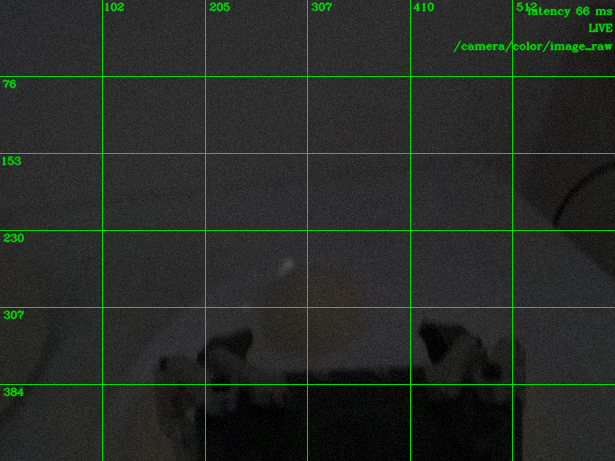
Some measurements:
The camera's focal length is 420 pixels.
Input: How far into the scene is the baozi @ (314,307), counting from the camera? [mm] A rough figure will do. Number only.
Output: 341
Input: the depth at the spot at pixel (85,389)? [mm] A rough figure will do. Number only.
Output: 325
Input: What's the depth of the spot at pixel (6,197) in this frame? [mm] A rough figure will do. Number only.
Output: 596
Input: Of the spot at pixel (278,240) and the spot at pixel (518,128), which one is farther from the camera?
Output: spot at pixel (518,128)
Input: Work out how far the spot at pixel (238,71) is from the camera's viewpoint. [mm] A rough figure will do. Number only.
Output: 525
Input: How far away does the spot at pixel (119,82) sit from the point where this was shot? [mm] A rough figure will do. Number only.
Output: 517
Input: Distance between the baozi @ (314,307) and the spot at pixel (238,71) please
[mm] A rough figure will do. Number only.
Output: 333
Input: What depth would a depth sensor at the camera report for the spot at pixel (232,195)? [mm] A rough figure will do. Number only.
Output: 592
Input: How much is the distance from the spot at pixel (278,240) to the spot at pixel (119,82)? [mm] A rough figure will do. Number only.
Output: 281
